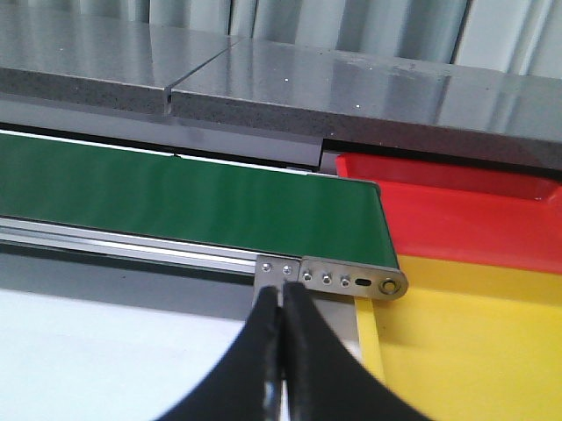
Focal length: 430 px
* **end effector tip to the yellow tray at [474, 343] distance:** 0.30 m
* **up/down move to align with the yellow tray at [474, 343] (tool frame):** down: 0.16 m
